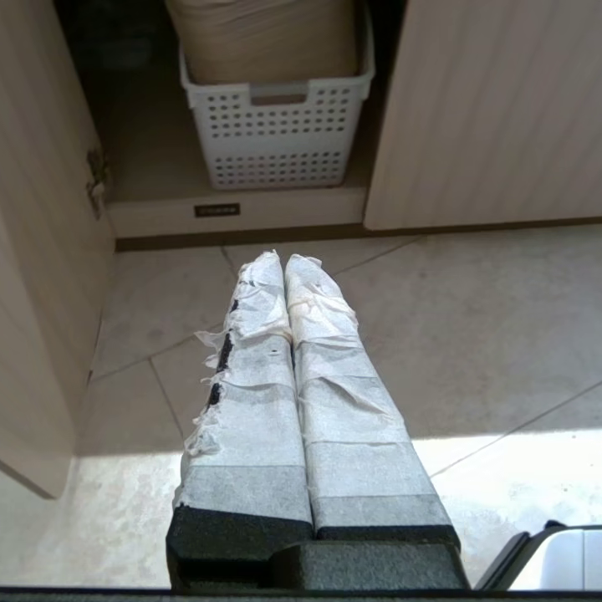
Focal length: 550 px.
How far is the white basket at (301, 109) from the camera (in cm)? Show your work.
Physical span ~ 24.0 cm
Opposite edges: (197, 129), (366, 98)
Span in the image = sqrt((366 - 197)**2 + (129 - 98)**2) = 172 px
Depth = focal length * physical span / span in the image = 550 * 24.0 / 172 = 76.7 cm
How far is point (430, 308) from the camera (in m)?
0.85
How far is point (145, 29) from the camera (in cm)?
108.7
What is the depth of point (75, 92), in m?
0.73
